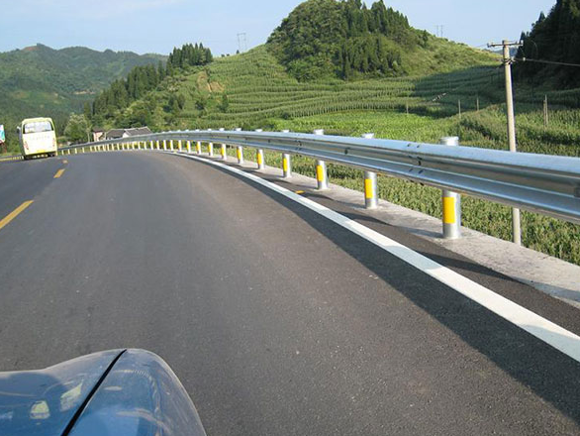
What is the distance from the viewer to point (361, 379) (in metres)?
3.17

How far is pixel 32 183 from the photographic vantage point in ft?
47.6

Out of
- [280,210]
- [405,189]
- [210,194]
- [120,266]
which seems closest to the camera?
[120,266]

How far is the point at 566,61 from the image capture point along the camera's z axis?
248 feet

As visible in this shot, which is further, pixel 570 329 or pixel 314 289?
pixel 314 289

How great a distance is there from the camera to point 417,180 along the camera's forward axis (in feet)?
20.6

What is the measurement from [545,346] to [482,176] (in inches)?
80.6

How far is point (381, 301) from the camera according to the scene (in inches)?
169

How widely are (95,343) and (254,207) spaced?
4833 mm

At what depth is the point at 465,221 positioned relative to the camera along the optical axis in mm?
9200

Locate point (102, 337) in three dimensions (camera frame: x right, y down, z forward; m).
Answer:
(-1.27, 0.81, 4.06)

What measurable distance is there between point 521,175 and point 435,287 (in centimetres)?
106

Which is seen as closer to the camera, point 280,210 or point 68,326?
point 68,326

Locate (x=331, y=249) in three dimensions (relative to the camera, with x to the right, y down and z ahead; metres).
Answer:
(0.40, 0.31, 5.88)

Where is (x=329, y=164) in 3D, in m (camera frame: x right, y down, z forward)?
(1.18, -1.60, 18.05)

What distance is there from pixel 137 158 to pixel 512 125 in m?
13.0

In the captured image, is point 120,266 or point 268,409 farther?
point 120,266

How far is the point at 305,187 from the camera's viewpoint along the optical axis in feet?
33.7

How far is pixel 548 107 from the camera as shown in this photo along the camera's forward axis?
5901 cm

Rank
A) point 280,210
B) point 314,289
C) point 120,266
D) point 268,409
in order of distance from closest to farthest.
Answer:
point 268,409 < point 314,289 < point 120,266 < point 280,210

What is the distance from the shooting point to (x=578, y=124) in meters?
43.9

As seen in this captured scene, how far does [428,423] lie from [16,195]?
11504 mm

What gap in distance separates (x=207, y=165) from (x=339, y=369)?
43.1 feet
